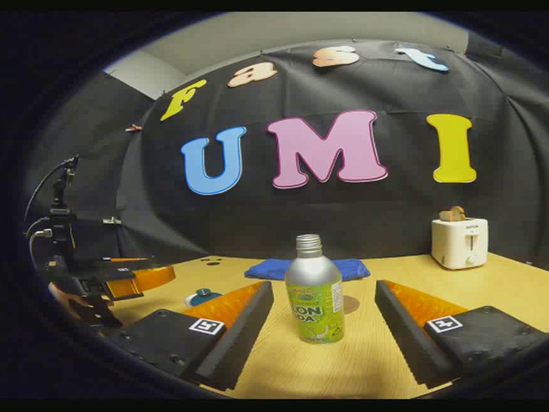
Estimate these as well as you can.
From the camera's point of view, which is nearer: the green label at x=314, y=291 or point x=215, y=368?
point x=215, y=368
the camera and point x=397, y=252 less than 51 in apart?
yes
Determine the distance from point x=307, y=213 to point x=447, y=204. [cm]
46.0 cm
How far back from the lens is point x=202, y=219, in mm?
821 mm
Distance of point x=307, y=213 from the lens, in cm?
65.8 cm
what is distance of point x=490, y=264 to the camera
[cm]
28.9 cm
